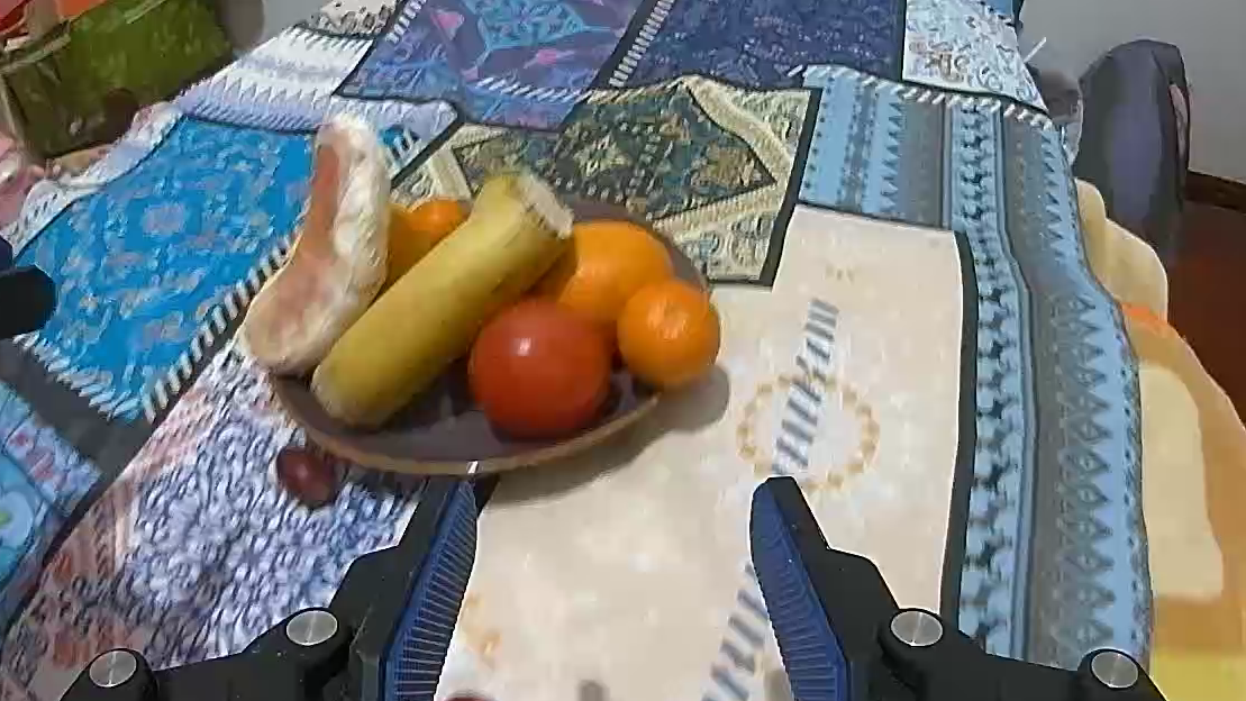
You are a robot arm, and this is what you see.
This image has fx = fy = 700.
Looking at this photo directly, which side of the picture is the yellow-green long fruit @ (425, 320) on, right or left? left
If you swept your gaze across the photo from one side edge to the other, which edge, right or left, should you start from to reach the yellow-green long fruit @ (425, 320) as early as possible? left
